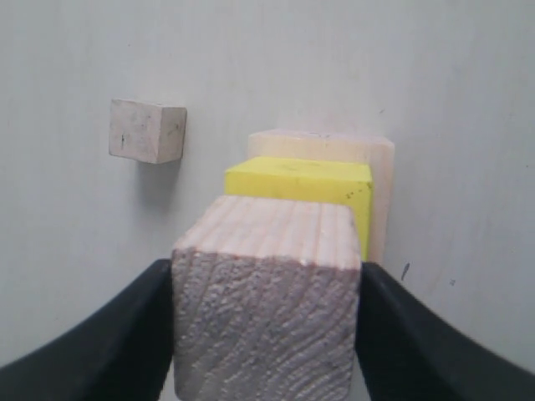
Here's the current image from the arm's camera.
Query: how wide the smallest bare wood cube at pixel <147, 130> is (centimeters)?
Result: Probably around 5.3 cm.
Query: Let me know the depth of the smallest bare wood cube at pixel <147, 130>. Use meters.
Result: 0.281 m.
